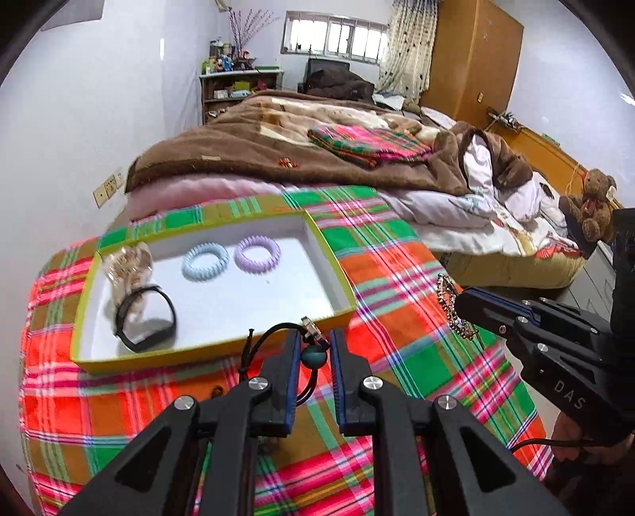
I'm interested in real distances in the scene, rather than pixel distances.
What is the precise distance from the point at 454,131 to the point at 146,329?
147.9 centimetres

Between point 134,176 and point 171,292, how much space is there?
37.9 centimetres

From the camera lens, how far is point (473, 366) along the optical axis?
0.21 metres

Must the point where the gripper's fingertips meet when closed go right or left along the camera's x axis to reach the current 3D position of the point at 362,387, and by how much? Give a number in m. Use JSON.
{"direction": "right", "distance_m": 0.017}

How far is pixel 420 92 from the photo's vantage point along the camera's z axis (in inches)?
73.10

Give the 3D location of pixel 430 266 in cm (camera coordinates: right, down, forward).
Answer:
(15.6, -0.9, 30.0)

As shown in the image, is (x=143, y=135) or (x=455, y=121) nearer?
(x=143, y=135)

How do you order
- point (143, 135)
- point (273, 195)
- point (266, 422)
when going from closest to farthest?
1. point (266, 422)
2. point (273, 195)
3. point (143, 135)

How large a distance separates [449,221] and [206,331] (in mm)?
598

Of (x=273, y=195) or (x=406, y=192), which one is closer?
(x=273, y=195)

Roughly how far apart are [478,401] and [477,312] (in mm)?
136

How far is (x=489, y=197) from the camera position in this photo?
611 millimetres

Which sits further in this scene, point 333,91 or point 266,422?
point 333,91

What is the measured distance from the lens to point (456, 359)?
0.21 meters

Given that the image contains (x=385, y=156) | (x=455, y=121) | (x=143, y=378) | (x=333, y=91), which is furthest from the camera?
(x=333, y=91)

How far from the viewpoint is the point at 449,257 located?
1.938 feet

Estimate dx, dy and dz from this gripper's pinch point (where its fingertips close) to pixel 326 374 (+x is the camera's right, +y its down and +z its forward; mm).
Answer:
(11, 51, 67)

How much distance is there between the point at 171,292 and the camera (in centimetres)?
23.0

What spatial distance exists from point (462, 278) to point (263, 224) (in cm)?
62.4

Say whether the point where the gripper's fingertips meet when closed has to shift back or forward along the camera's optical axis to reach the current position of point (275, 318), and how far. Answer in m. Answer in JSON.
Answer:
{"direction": "forward", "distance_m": 0.096}

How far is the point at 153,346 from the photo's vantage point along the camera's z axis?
18.4cm

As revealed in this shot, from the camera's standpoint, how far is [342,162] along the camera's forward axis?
577 millimetres

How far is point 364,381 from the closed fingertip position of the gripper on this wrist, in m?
0.05

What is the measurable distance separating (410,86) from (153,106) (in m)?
2.35

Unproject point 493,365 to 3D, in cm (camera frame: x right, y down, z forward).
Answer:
(20.2, 10.3, 20.6)

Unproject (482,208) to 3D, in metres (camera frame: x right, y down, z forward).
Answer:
(0.479, -0.184, 0.559)

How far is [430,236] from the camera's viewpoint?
56.2 cm
